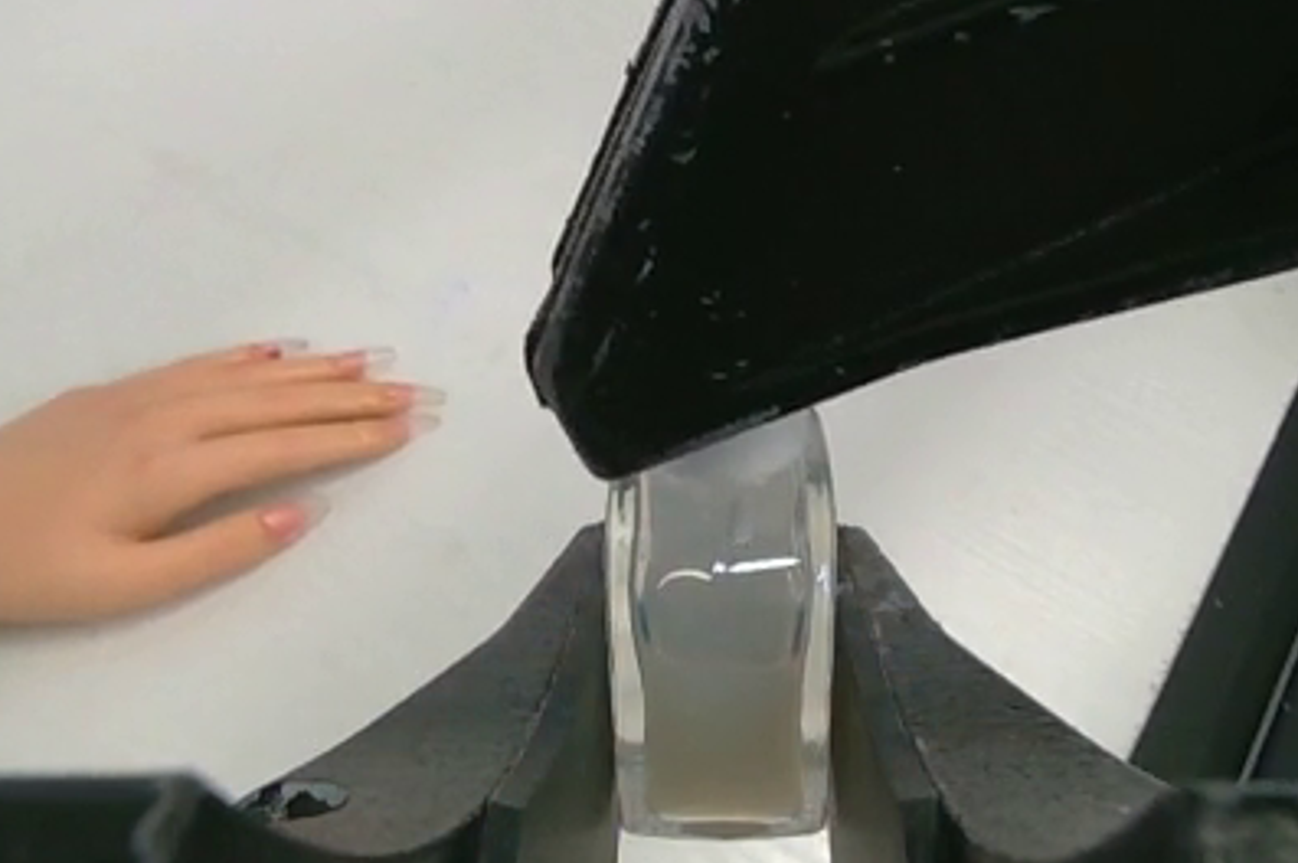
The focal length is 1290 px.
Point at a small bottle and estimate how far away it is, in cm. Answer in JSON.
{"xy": [717, 534], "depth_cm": 11.4}
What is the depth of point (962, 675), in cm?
10.1
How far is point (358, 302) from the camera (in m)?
0.503
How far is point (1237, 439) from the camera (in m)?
0.497
